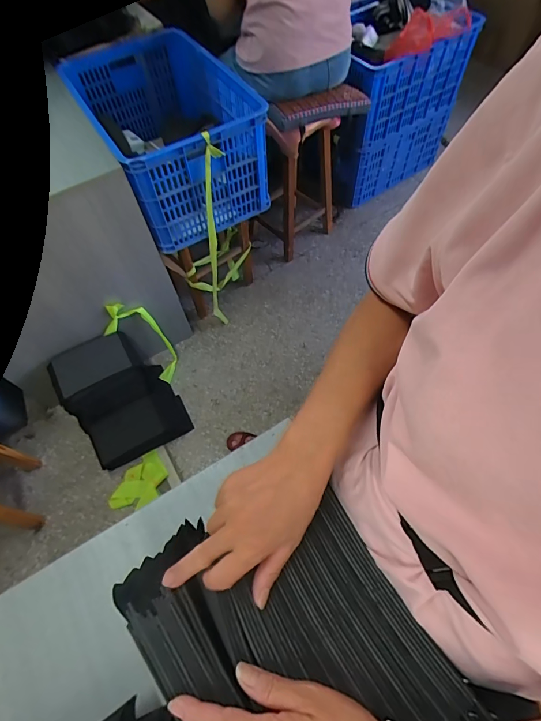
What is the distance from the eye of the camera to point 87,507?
1223mm

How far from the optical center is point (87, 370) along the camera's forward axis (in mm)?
1169

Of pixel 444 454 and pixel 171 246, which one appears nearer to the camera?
pixel 444 454

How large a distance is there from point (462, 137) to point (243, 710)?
0.436 metres

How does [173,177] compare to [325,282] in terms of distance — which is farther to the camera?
[325,282]

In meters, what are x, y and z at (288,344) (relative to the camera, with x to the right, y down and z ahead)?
(0.070, -0.063, 1.466)

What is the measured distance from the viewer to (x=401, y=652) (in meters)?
0.321

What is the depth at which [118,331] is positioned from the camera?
1260mm

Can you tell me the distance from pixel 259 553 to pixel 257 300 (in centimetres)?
133.4

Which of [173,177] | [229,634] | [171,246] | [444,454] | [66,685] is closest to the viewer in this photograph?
[444,454]

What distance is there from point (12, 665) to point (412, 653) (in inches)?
18.23

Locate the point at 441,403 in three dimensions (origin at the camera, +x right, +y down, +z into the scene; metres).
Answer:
(0.105, 0.026, 0.234)

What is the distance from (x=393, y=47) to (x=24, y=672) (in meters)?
1.966

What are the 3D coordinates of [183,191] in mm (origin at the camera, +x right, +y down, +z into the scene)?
(-234, -454, 1018)

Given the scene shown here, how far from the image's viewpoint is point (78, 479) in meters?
1.273

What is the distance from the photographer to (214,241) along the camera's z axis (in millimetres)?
1193

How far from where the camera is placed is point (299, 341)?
147.1 cm

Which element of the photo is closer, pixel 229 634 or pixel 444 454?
pixel 444 454

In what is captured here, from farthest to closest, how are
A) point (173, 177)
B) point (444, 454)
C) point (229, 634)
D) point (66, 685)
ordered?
point (173, 177), point (66, 685), point (229, 634), point (444, 454)

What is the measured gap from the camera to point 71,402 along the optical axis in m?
1.157

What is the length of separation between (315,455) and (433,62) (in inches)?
69.74

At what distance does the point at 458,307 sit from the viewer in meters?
0.214

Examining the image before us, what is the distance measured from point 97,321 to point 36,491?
0.602 metres
